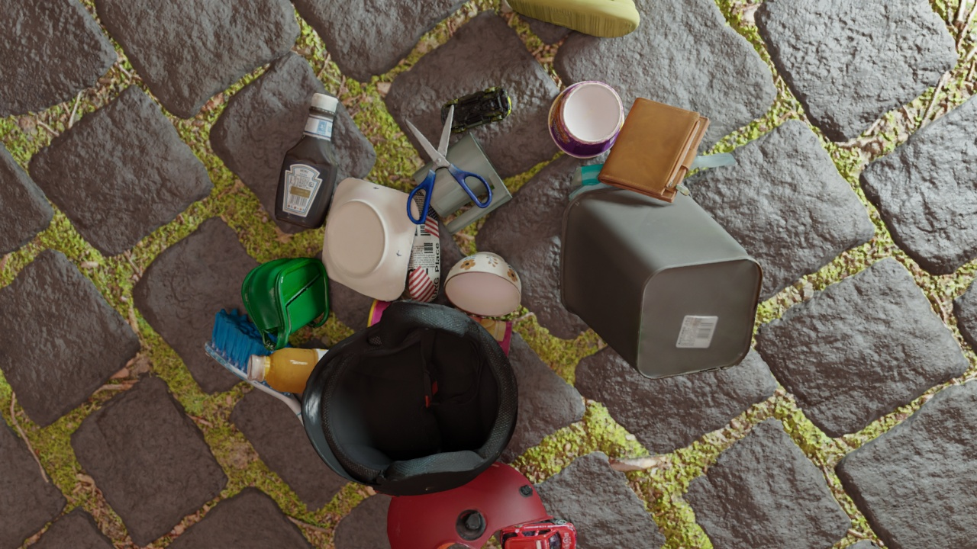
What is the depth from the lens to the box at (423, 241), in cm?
102.4
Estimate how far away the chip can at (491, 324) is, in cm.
104.3
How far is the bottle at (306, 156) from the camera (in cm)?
103.7
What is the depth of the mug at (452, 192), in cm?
99.9
